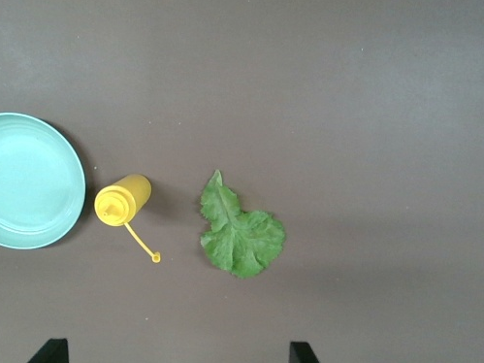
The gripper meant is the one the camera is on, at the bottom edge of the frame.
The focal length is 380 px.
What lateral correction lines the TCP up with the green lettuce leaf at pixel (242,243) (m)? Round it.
My estimate is 0.07 m right.
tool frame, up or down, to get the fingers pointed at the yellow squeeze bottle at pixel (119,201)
It's up.
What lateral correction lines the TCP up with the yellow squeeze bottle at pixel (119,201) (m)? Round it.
My estimate is 0.08 m left.
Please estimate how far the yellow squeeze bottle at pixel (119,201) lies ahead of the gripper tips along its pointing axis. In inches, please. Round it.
10 in.
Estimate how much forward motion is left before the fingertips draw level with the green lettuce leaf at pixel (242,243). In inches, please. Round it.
Around 16 in forward.
